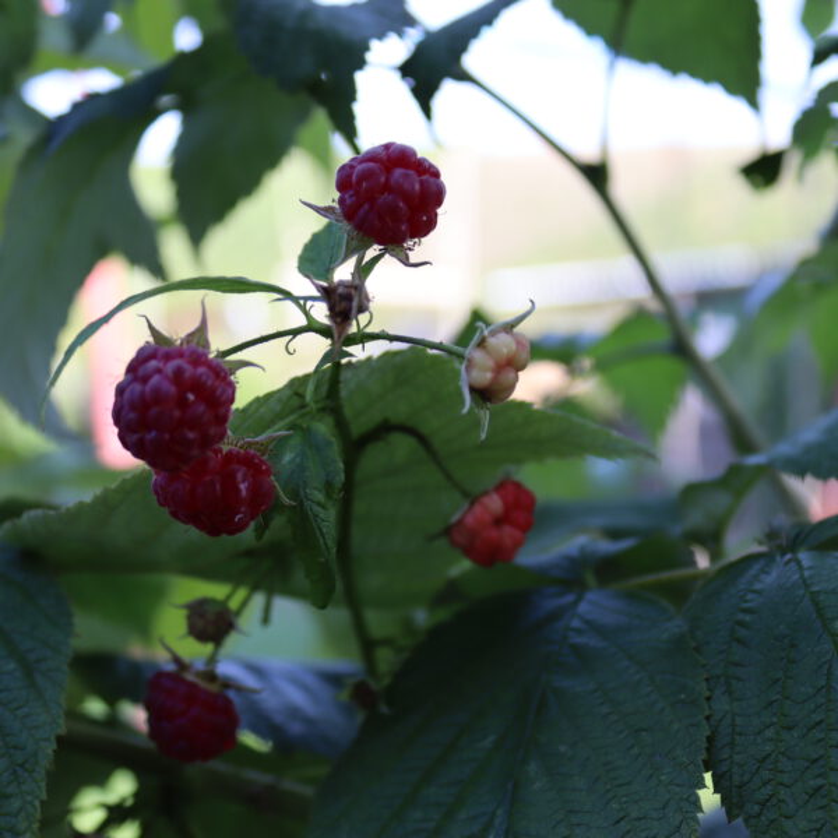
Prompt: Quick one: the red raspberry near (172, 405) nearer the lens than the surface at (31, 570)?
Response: Yes

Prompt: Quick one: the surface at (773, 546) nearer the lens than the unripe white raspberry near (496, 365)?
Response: No

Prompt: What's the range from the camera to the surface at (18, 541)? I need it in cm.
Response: 31.0 cm

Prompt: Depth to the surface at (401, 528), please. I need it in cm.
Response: 33.3 cm

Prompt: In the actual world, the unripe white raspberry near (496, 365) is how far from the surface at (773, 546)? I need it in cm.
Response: 7.9 cm

